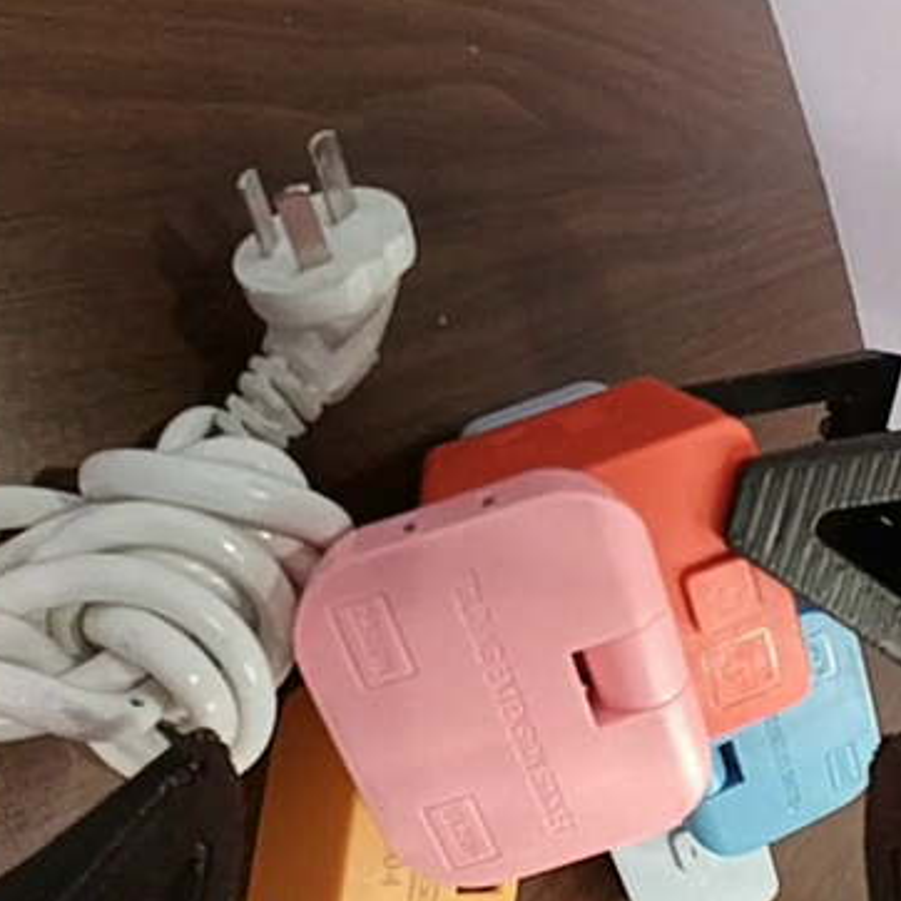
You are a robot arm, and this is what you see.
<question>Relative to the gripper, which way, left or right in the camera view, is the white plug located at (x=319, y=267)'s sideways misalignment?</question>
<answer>left</answer>
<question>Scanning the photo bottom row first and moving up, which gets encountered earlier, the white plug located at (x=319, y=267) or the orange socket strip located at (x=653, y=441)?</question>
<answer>the orange socket strip</answer>
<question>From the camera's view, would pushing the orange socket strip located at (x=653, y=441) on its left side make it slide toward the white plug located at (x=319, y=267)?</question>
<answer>no</answer>
